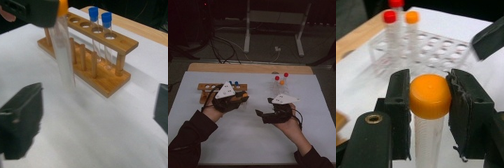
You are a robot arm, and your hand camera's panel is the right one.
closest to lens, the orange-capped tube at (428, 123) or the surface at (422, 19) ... orange-capped tube at (428, 123)
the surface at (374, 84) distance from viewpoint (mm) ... 369
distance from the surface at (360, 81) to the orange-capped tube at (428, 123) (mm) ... 308
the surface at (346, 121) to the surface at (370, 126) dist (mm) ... 162
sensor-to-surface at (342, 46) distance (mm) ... 502
